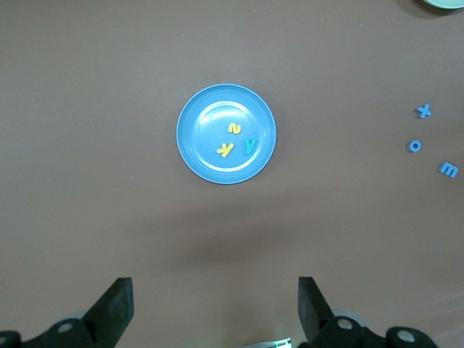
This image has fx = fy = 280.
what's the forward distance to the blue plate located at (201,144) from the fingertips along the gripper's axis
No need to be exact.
42 cm
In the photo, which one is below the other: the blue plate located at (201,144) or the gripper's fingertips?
The gripper's fingertips
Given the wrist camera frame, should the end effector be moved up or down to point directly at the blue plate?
Up
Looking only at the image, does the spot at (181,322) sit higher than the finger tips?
No
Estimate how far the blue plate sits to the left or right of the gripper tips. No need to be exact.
Left: 6 cm
